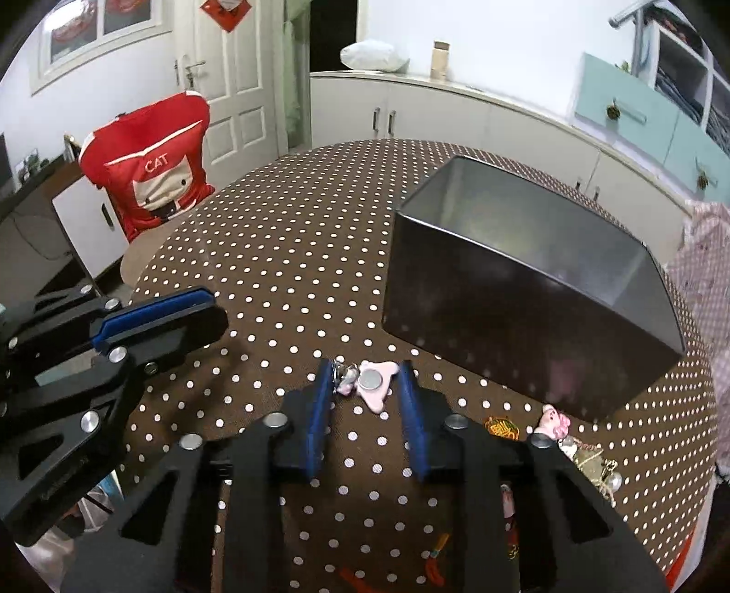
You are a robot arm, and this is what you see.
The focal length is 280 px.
- Find the real distance, not the image one, between pixel (x=562, y=364) and pixel (x=304, y=208). I need it in inches.
- 8.1 in
- How much distance separates the camera from pixel (x=424, y=245), in inches?
- 3.8 in
- Say how far pixel (x=299, y=185) is from pixel (x=440, y=317). I need it in inches.
- 7.8 in
- How far into the scene is pixel (x=299, y=185), counting from the camera, in inches?
- 9.8 in
- Estimate how far from the lens pixel (x=562, y=364) is. I need it in inches.
- 3.7 in
- From the camera's viewpoint, is pixel (x=401, y=535) closer in than pixel (x=291, y=191)?
- yep
- how far away is pixel (x=401, y=535) from pixel (x=424, y=245)
I need it in inches.
- 4.3 in
- 3.4 in — is pixel (x=440, y=317) closer than that to the camera?
- nope
